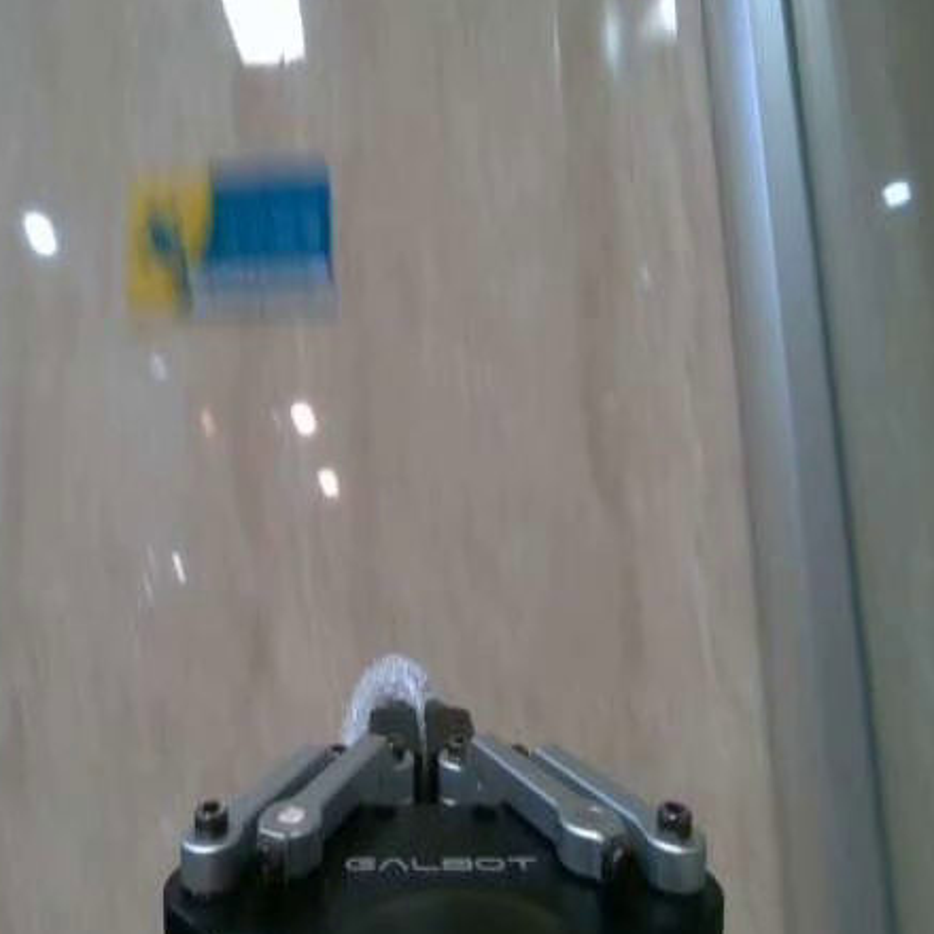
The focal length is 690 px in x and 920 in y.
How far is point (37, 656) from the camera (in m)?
0.363
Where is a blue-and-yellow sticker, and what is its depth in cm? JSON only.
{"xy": [228, 234], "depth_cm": 38.7}
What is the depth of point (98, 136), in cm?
40.2
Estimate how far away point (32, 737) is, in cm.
35.8
